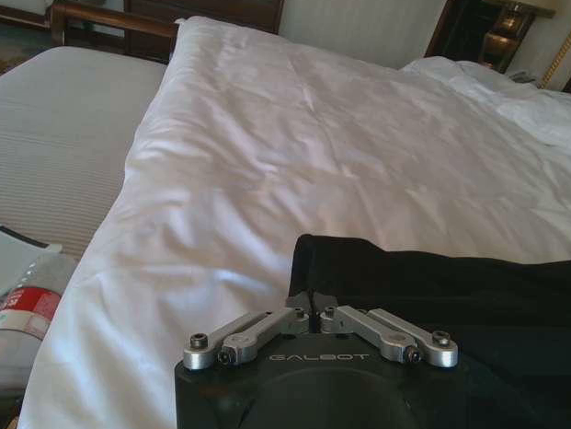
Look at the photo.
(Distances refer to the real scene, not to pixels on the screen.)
distance from pixel (439,24) to pixel (294,157)?
The distance is about 3.644 meters.
Work out which of pixel (439,24) and pixel (448,241) is closer to the camera.
Pretty sure it's pixel (448,241).
Is it pixel (269,253) or pixel (344,133) that's closer to the camera?
The closer one is pixel (269,253).
what is distance of pixel (294,157) to the camera
It's 0.571 meters away.
Which is the closer of the two, pixel (496,152) or pixel (129,198)?
Pixel (129,198).
